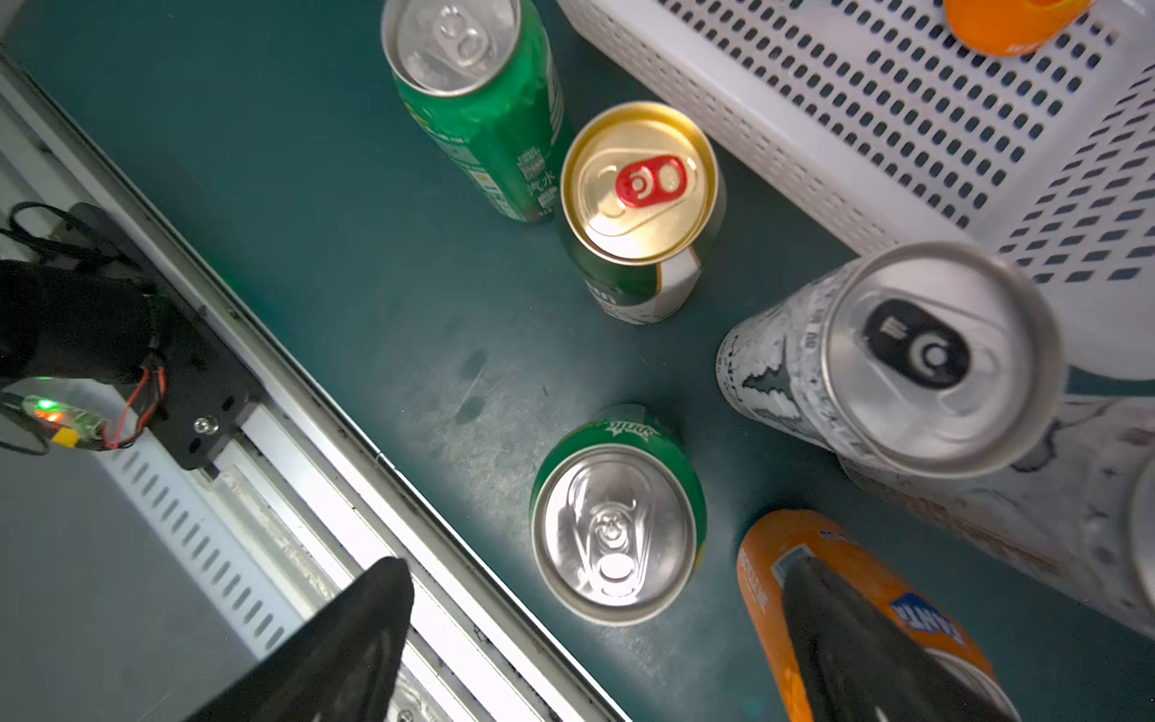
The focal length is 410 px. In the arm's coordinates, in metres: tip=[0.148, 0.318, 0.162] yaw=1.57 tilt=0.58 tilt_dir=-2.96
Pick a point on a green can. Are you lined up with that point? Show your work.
Green can: pixel (615, 534)
Spot straight below the gripper: (603, 532)
Error right in the picture ≈ 0.004 m
Error up in the picture ≈ -0.001 m
Picture right, in the arm's axes = (cos(yaw), sin(yaw)) = (cos(1.57), sin(1.57)) = (0.001, 1.000)
Picture up, in the arm's axes = (-sin(yaw), cos(yaw)) = (-1.000, 0.001)
Move = error right · picture right + error up · picture up = 0.004 · (0.001, 1.000) + (-0.001) · (-1.000, 0.001) = (0.001, 0.004) m
Goal = tip + move = (0.148, 0.318) + (0.001, 0.004) = (0.149, 0.322) m
Length of the move = √(0.001² + 0.004²) = 0.004 m
Lined up (within 0.02 m)? 0.004 < 0.02, so yes
